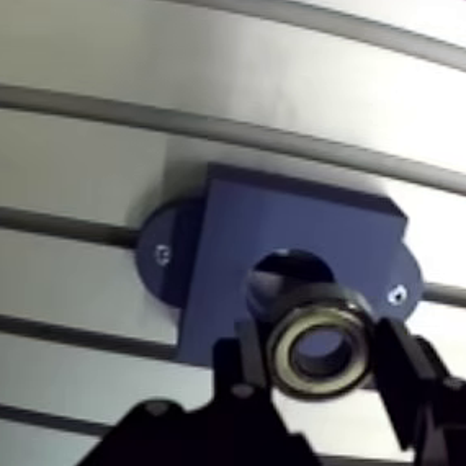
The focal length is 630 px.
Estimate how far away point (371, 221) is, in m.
0.22
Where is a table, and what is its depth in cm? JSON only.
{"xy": [112, 69], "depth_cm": 22.3}
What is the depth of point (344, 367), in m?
0.17
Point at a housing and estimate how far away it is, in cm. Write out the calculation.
Pixel: (224, 231)
Edges: (141, 281), (407, 217)
Span in the image = sqrt((407 - 141)^2 + (281 - 217)^2) = 274 px
Actual span ≈ 10.5 cm
Distance from the camera = focal length * actual span / span in the image = 630 * 10.5 / 274 = 24.1 cm
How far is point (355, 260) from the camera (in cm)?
22.9
